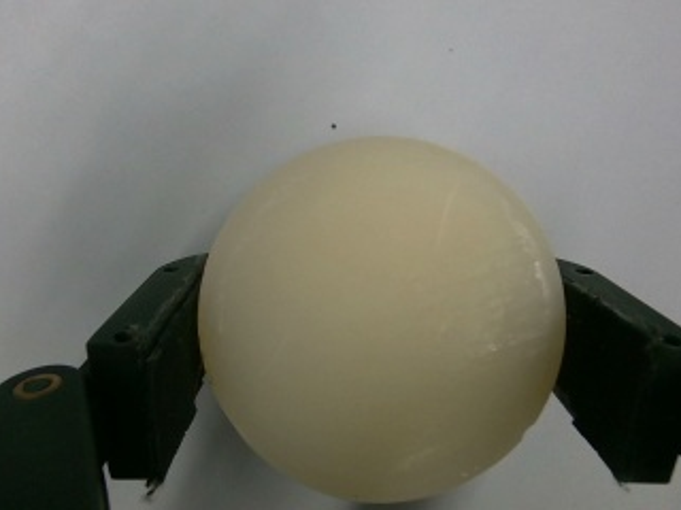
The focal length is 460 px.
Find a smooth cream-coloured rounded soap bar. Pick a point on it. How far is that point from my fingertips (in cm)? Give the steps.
Where the fingertips would meet: pixel (369, 285), depth ≈ 11.4 cm
Smooth cream-coloured rounded soap bar: pixel (381, 313), depth ≈ 7.2 cm
Forward = object depth - fingertip depth = 7.2 - 11.4 = -4.2 cm
Right of the fingertips ≈ -0.2 cm
Down from the fingertips ≈ 0.2 cm
Straight-line distance = sqrt(forward^2 + right^2 + down^2) = sqrt((-4.2)^2 + (-0.2)^2 + 0.2^2) = 4.2 cm
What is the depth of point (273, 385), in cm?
7.4
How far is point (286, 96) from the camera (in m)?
0.118
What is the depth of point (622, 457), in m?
0.070
